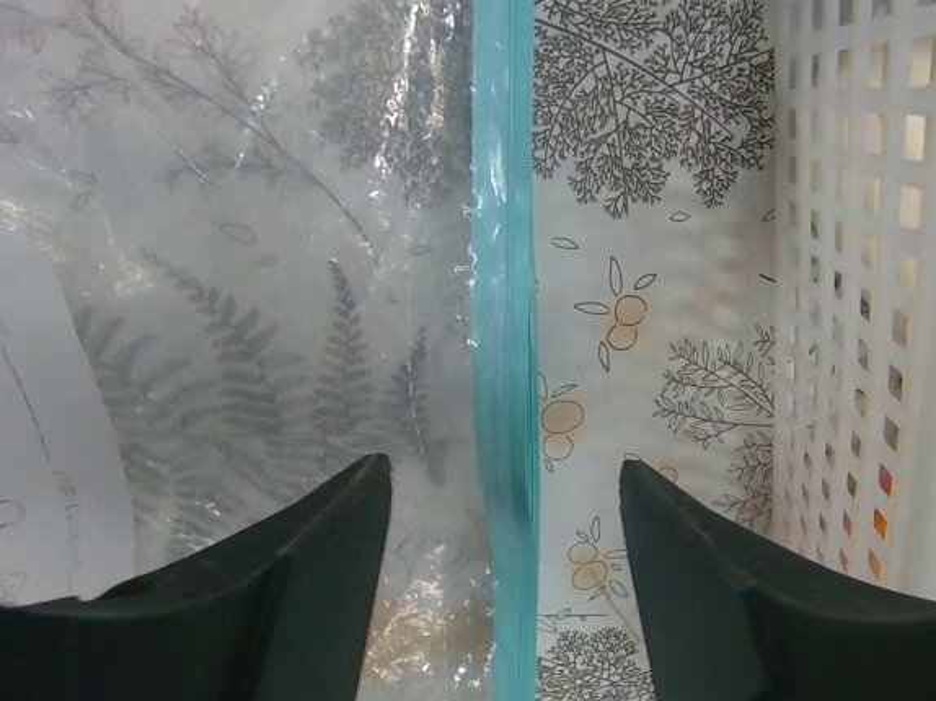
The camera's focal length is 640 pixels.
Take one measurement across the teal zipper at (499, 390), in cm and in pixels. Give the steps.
True size: about 1.7 cm
Opposite edges: (476, 391), (536, 390)
Apparent size = sqrt((536 - 476)^2 + (391 - 390)^2) = 60 px
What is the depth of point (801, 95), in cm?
14.3
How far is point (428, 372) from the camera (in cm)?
17.6
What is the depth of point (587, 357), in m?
0.184
